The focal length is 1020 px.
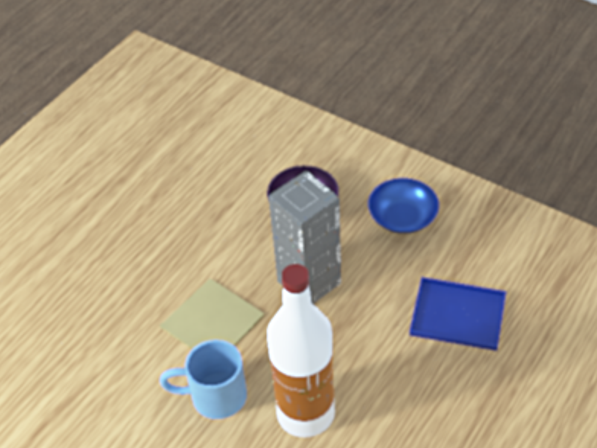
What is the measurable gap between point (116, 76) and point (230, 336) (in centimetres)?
59.3

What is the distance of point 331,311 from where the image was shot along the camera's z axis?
145.6 centimetres

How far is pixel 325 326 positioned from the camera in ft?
3.924

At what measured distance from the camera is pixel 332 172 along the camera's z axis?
5.347ft

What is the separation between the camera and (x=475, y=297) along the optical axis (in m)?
1.455

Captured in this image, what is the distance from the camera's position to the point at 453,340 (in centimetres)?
140.5

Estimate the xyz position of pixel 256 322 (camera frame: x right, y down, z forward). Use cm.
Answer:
(-5.9, 13.9, 144.7)

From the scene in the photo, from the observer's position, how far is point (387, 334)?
1.426 m

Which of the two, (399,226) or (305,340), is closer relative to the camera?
(305,340)

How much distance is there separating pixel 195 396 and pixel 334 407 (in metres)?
0.181

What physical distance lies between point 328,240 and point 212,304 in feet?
0.671

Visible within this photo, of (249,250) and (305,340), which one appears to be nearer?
(305,340)

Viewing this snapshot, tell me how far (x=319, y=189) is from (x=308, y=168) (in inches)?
9.40

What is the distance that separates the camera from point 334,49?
2939 mm

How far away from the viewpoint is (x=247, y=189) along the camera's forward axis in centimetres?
161.5

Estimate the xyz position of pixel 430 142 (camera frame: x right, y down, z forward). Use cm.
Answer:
(34.9, -21.6, 268.3)

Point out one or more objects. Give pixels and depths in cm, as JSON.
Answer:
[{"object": "box", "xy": [308, 232], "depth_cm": 134.0}, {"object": "mug", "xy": [212, 371], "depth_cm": 138.9}, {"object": "bowl", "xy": [404, 204], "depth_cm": 157.4}, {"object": "bottle", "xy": [302, 358], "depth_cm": 118.7}]
